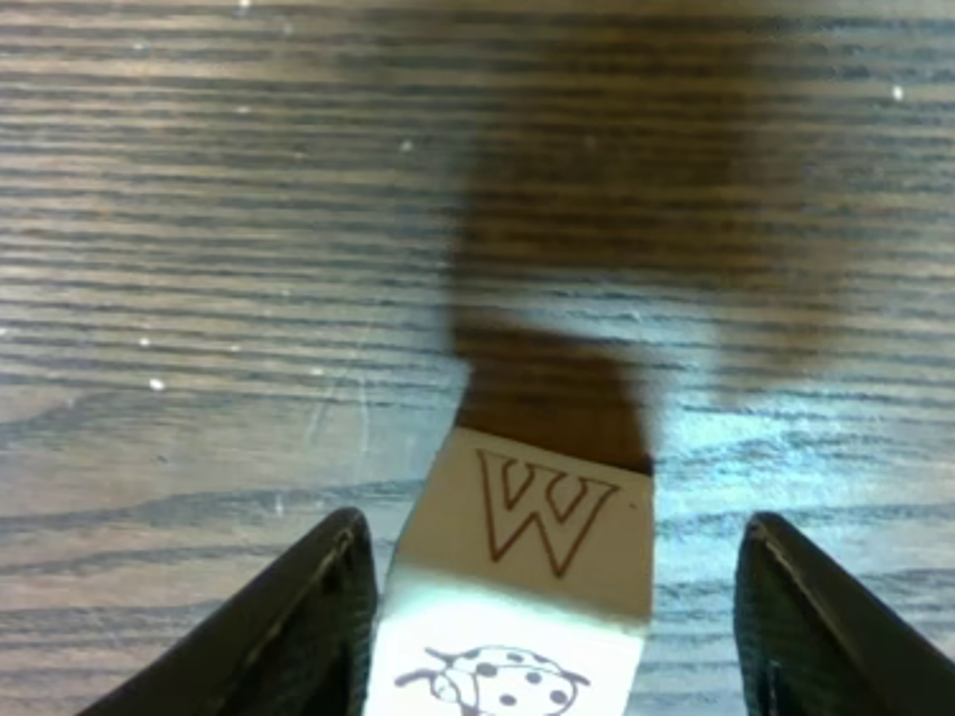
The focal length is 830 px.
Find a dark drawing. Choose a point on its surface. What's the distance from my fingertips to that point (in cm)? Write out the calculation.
Where the fingertips would meet: pixel (548, 557), depth ≈ 9.5 cm
Dark drawing: pixel (497, 679), depth ≈ 9.1 cm
Ahead = object depth - fingertip depth = 9.1 - 9.5 = -0.4 cm
Right of the fingertips ≈ -0.6 cm
Down from the fingertips ≈ 1.2 cm
Total distance = sqrt(ahead^2 + right^2 + down^2) = sqrt((-0.4)^2 + (-0.6)^2 + 1.2^2) = 1.4 cm
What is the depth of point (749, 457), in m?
0.116
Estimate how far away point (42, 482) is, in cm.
13.5
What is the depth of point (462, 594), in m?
0.090
